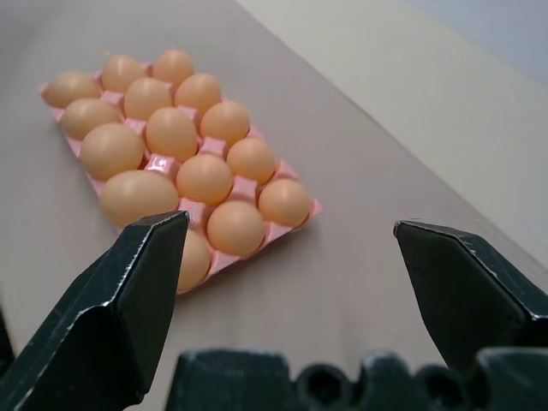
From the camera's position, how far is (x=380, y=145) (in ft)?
1.256

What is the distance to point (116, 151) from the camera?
0.790ft

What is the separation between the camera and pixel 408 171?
36.1 centimetres

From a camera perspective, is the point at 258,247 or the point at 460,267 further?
the point at 258,247

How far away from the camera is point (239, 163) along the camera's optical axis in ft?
0.876

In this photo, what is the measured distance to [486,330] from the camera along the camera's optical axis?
0.213ft

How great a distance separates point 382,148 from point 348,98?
0.320ft

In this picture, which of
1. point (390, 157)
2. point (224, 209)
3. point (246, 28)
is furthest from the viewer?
point (246, 28)

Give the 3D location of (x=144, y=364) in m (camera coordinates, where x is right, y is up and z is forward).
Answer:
(-0.025, -0.032, 0.066)

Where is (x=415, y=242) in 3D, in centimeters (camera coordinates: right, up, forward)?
(4.0, -1.0, 9.2)

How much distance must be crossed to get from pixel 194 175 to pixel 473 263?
20.5cm

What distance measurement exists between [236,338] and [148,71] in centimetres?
27.0

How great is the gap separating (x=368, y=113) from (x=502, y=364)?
1.327 feet

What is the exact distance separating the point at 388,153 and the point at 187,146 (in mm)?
223

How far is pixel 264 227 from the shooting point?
239mm

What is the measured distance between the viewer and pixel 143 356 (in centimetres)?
6.6

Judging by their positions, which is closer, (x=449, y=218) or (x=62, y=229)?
(x=62, y=229)

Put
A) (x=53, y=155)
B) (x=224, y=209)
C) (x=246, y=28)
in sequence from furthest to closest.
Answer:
(x=246, y=28), (x=53, y=155), (x=224, y=209)

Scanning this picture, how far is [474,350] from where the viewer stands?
0.068 metres

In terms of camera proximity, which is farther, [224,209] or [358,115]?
[358,115]

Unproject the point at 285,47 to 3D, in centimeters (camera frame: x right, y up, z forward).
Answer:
(2.4, 23.5, 49.9)

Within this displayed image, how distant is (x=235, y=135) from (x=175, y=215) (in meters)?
0.208

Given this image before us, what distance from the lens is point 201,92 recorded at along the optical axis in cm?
31.2
